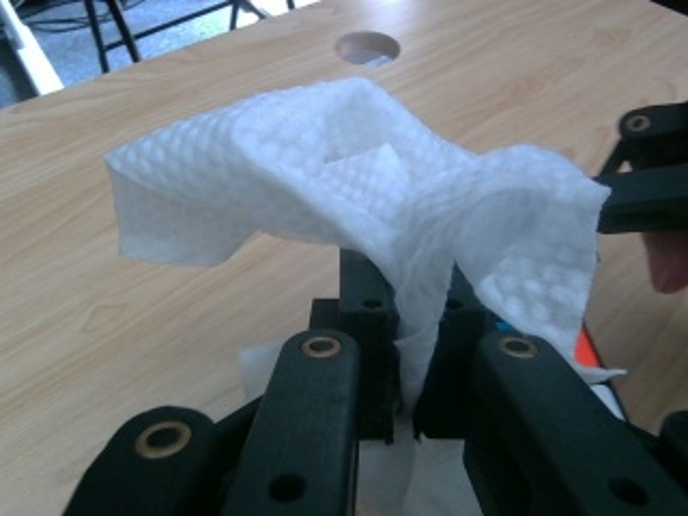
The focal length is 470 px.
**camera to the point at (631, 54) distance pls
In inches, please. Reply in plain English.**
Maybe 13.7 inches.

**camera to the point at (104, 396) distance pls
In inches, please. Reply in plain English.**
Maybe 7.5 inches.

**camera to the point at (407, 72) distance pls
In inches, please. Reply in plain English.**
Maybe 13.1 inches.

**camera to the point at (540, 50) distance pls
In inches, please. Reply in plain English.**
Maybe 13.8 inches.

